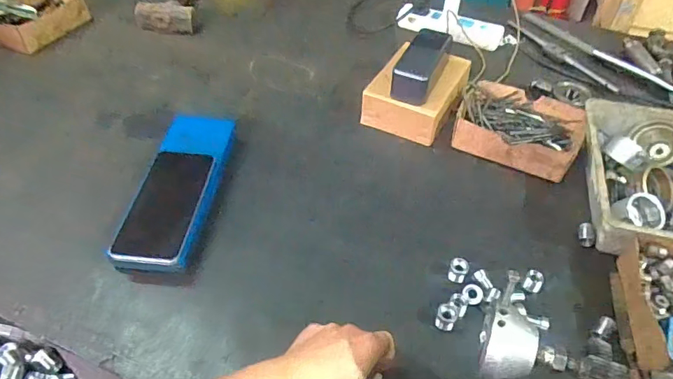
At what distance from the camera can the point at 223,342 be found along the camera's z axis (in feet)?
1.555

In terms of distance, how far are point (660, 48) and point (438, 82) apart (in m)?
0.492

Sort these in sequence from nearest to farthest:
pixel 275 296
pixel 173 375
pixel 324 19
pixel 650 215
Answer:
pixel 173 375
pixel 275 296
pixel 650 215
pixel 324 19

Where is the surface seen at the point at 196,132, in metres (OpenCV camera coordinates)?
(-0.190, -0.077, 0.634)

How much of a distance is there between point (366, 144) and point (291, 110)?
0.474 feet

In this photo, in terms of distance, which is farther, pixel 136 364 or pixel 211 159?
pixel 211 159

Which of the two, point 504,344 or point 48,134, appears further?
point 48,134

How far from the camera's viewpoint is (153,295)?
504 mm

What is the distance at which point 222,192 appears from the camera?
60.5cm

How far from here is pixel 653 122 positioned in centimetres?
66.0

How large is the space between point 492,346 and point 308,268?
0.270 m

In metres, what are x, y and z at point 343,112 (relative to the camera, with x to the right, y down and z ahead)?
(0.011, -0.123, 0.753)

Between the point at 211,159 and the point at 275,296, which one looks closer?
the point at 275,296

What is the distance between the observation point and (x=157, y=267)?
1.674ft

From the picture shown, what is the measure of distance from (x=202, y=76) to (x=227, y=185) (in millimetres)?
300

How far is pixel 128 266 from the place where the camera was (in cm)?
50.3

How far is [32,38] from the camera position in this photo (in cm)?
86.1

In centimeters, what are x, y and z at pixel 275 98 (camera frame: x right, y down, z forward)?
(-10.2, -15.2, 77.9)

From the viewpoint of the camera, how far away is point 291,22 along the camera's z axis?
943 millimetres

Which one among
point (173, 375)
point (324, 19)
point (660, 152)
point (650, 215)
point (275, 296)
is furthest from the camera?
point (324, 19)

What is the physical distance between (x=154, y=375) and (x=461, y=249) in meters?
0.369

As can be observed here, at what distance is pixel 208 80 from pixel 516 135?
517 mm

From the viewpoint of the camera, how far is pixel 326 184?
24.47 inches
